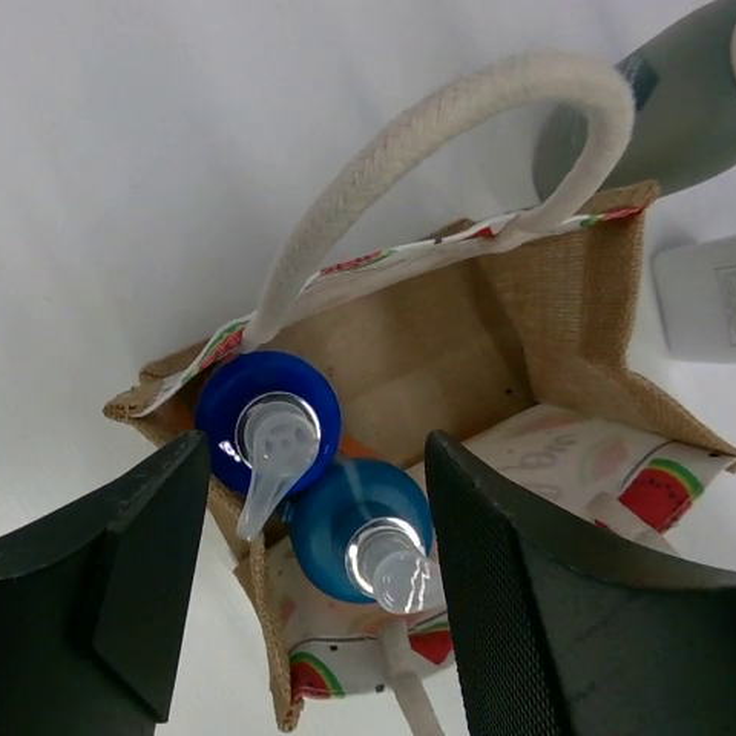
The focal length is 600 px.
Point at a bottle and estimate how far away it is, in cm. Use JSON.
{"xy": [359, 525], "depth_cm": 21.2}
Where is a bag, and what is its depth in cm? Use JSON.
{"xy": [428, 338], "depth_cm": 36.6}
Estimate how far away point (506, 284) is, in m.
0.317
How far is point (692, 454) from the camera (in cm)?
24.3
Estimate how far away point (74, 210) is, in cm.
33.3
